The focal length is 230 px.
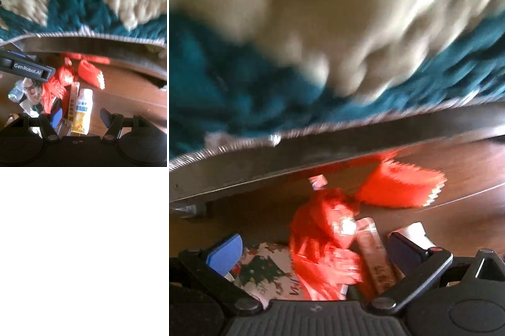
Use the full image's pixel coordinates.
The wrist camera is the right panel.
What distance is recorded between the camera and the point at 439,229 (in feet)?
0.95

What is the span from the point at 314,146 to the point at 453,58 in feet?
0.51

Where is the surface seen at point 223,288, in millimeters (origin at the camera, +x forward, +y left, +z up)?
(62, 37, -39)

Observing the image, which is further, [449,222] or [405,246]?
[449,222]

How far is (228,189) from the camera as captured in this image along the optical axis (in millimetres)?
207

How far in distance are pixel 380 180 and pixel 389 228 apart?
0.08m

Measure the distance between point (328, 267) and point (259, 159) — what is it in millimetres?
130

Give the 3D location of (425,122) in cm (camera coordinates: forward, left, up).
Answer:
(22.0, -8.9, 4.6)

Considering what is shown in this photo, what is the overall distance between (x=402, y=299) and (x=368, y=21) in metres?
0.08

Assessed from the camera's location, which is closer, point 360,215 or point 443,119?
point 443,119

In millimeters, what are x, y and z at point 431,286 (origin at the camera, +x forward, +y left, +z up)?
(72, -35, -42)

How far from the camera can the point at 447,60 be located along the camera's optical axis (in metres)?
0.07

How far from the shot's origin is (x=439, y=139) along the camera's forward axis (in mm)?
221

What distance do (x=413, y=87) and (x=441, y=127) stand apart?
0.503ft

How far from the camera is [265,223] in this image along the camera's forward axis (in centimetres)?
29.8

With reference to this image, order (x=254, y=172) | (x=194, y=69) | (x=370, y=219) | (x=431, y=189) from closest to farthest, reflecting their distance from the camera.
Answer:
(x=194, y=69)
(x=254, y=172)
(x=431, y=189)
(x=370, y=219)

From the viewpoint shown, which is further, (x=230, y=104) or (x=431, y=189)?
(x=431, y=189)

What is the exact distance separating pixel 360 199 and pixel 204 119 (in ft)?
0.81

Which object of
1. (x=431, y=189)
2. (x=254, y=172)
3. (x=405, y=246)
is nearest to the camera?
(x=405, y=246)

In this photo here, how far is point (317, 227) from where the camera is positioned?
252mm

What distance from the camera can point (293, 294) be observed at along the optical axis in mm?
244

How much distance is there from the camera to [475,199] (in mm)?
305

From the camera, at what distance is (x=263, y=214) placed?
0.987 ft
